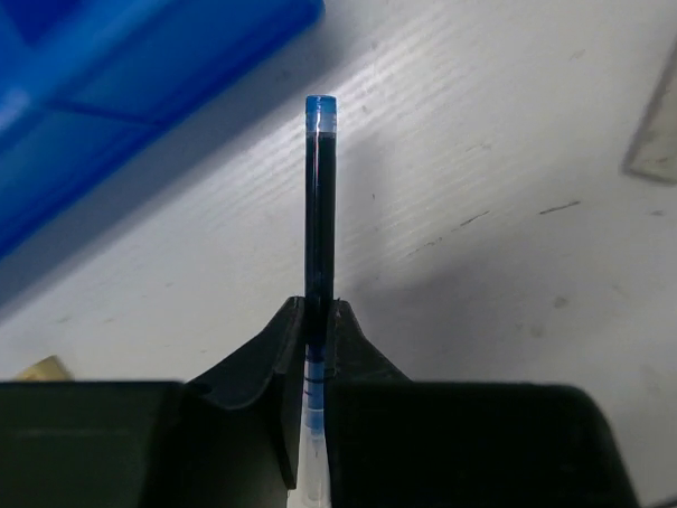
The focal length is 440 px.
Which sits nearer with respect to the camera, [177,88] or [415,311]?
[177,88]

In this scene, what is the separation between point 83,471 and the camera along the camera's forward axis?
0.030 m

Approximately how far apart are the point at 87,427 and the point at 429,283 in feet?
0.559

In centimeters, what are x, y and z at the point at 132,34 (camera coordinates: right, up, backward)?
(-5.2, 5.5, -11.0)

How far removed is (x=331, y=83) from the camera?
18.2 cm

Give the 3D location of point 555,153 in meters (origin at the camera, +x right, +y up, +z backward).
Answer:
(0.087, 0.040, -0.175)

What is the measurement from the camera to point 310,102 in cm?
13.1

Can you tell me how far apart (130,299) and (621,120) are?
0.748 feet

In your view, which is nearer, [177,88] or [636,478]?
[177,88]

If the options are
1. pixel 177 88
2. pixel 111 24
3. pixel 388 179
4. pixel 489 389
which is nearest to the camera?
pixel 489 389

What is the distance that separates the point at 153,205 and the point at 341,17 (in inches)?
4.56

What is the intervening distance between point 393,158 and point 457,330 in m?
0.080

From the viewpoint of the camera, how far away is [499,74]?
0.173m

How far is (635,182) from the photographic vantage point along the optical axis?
0.174m

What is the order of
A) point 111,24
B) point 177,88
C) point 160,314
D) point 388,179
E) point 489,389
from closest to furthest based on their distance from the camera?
point 489,389 → point 111,24 → point 177,88 → point 388,179 → point 160,314

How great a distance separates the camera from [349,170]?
0.614 feet

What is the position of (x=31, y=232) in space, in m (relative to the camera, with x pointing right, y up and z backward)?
(-0.148, 0.011, -0.208)

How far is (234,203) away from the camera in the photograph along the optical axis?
197 millimetres

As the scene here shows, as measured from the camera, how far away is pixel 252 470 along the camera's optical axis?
60 mm

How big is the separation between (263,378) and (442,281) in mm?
126

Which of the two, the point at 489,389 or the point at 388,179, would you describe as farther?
the point at 388,179

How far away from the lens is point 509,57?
171 millimetres

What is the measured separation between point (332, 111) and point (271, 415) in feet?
0.306
